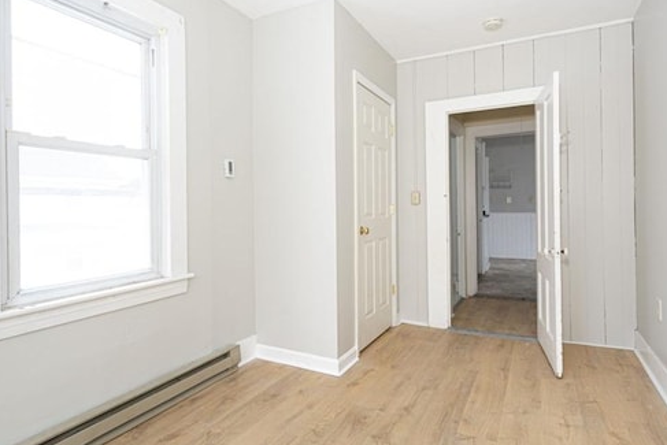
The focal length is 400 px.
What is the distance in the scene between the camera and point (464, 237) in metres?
5.11

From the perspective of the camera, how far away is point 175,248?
2402mm

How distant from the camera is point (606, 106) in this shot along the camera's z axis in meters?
3.23

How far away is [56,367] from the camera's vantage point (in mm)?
1844

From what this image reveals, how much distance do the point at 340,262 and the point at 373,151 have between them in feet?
3.62

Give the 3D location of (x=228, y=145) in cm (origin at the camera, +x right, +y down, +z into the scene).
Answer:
(-75, -55, 280)

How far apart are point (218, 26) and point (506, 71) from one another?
2.48 m

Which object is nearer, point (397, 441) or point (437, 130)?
point (397, 441)

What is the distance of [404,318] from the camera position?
402 cm

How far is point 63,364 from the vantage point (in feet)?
6.14

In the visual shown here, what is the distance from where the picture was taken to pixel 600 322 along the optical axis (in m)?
3.35

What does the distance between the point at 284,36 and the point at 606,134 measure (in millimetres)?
2652

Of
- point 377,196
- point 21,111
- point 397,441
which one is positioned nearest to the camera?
point 21,111

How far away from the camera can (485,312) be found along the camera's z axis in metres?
4.43

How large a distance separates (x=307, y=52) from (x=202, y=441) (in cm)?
246

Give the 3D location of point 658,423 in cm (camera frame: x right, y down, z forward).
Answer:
(168, 104, 220)

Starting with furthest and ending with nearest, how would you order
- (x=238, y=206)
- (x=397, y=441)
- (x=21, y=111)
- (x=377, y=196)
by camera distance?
1. (x=377, y=196)
2. (x=238, y=206)
3. (x=397, y=441)
4. (x=21, y=111)

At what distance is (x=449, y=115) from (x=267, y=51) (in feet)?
6.89

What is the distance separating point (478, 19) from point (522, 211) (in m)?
6.11

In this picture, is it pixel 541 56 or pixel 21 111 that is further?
pixel 541 56

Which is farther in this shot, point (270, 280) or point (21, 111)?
point (270, 280)

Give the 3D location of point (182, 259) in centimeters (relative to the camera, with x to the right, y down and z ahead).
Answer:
(-92, 22, 246)

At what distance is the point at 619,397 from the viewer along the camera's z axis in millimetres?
2498
